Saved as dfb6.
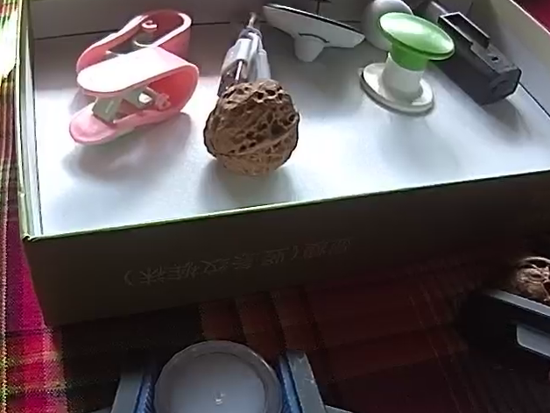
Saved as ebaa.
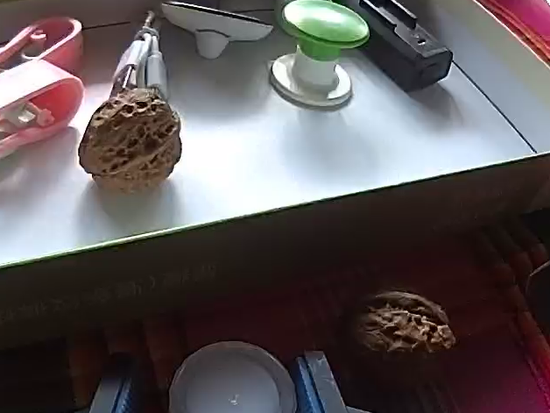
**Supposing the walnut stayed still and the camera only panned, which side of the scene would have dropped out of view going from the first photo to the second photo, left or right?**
left

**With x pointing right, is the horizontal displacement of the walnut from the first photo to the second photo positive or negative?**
negative

